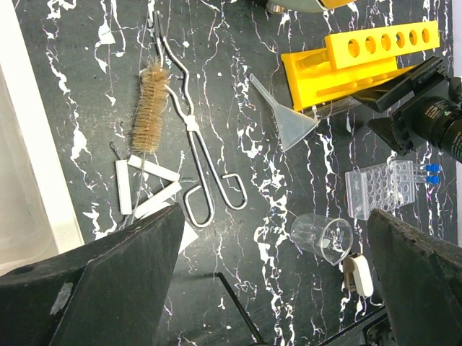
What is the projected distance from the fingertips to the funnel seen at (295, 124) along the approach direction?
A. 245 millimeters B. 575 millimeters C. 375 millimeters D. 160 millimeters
A
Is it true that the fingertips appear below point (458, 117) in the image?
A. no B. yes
B
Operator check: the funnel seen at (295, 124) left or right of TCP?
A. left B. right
B
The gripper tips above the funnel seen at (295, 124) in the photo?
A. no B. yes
A
